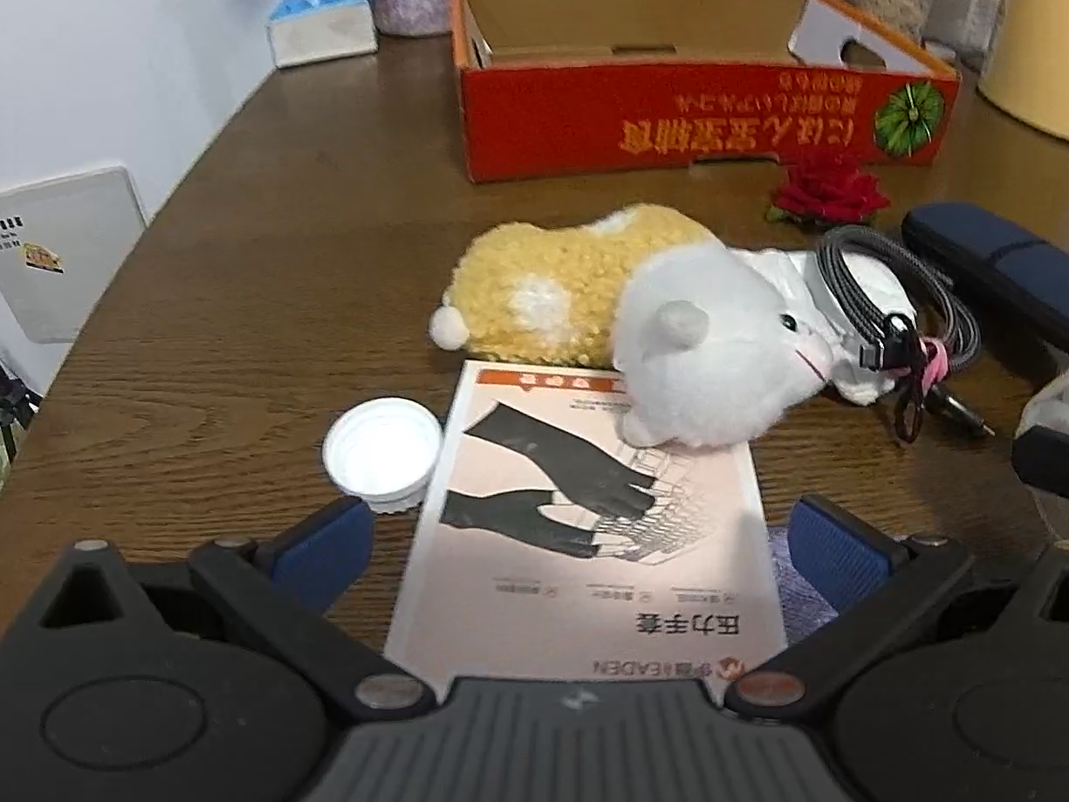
If the picture were rotated 270 degrees clockwise, would the white lid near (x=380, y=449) appear above or below the plush toy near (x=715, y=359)?
[A] below [B] above
A
If a finger tracing straight across the picture must touch the white lid before the plush toy, does it start from the right or left?
[A] left [B] right
A
